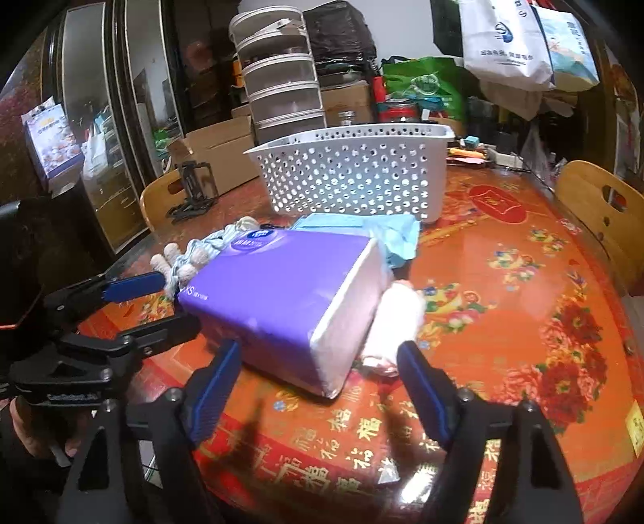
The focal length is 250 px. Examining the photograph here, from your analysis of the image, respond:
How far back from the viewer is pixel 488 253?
0.241 meters

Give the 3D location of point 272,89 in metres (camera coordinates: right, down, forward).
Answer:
(-0.135, -0.547, 0.563)

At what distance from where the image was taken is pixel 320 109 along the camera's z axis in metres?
0.662

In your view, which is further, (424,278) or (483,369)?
(424,278)

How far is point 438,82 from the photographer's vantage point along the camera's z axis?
0.748 meters

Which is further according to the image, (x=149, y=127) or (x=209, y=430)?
(x=149, y=127)

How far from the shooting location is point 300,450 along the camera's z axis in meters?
0.129

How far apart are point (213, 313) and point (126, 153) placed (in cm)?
99.7

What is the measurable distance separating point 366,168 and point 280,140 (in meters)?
0.220

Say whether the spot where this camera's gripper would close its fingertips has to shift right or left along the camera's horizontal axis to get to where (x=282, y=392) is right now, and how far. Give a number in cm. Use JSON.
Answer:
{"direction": "left", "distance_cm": 2.8}

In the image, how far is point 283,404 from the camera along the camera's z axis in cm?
15.8

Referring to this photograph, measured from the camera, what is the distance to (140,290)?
173mm

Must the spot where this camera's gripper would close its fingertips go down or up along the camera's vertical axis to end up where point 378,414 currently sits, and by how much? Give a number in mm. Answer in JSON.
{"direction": "down", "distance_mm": 53}

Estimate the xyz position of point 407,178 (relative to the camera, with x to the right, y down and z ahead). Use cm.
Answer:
(10.4, -11.5, 26.1)

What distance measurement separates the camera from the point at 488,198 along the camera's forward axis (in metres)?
0.353

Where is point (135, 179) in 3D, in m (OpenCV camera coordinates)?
(-0.736, -0.390, 0.734)

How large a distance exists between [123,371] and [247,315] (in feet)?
0.241

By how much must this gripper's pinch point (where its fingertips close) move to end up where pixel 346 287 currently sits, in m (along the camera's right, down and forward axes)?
(0.014, -0.031, 0.002)

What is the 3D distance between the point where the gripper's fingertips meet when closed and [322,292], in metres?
0.028

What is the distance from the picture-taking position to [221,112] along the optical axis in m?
1.076

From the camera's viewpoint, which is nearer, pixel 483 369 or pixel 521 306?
pixel 483 369

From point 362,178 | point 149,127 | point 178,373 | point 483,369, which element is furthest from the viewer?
point 149,127

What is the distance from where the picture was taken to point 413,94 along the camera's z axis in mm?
823

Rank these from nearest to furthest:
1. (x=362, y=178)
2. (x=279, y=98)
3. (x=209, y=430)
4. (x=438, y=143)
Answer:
(x=209, y=430), (x=438, y=143), (x=362, y=178), (x=279, y=98)

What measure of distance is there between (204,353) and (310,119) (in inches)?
28.43

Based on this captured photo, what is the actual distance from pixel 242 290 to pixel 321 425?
0.332ft

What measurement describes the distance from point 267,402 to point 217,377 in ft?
0.311
